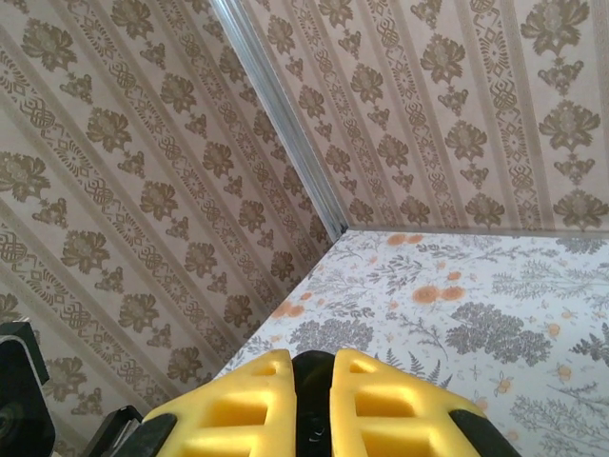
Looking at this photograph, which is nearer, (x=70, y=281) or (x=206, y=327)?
(x=70, y=281)

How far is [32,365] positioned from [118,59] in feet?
2.052

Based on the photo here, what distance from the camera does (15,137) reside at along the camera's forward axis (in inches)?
20.25

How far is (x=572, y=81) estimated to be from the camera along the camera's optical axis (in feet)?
1.525

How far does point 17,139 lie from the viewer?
0.515 meters

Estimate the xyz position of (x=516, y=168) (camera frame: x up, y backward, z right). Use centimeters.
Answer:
(9.4, -57.8, 32.7)

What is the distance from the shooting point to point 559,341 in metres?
0.424

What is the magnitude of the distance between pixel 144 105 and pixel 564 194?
0.688m

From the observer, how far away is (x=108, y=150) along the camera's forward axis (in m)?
0.593

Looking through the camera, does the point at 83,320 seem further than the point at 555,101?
Yes

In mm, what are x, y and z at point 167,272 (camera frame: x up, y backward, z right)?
(-80, -665, -250)

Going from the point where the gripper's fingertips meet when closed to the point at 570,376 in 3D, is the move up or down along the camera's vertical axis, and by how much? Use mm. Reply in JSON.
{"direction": "down", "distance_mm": 121}

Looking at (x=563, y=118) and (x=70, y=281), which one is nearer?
(x=563, y=118)

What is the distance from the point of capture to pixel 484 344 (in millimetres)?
464

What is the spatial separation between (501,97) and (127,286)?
2.141 ft

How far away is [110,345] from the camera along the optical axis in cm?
60.3

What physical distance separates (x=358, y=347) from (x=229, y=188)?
0.394 metres

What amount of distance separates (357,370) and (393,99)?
2.063 feet

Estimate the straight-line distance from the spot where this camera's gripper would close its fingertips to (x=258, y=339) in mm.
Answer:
617

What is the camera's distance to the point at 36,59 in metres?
0.527

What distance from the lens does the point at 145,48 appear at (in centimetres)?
62.5

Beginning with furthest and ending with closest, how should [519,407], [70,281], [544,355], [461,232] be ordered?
[461,232], [70,281], [544,355], [519,407]

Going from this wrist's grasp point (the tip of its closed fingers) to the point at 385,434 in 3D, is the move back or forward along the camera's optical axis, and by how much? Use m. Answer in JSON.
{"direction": "back", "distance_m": 0.035}

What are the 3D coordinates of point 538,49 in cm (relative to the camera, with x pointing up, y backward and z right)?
(22.7, -46.6, 29.3)

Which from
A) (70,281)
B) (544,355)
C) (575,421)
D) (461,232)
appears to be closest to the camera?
(575,421)

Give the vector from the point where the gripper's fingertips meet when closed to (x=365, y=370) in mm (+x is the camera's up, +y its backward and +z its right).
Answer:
(5, 13, 11)

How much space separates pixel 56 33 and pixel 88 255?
33.2 cm
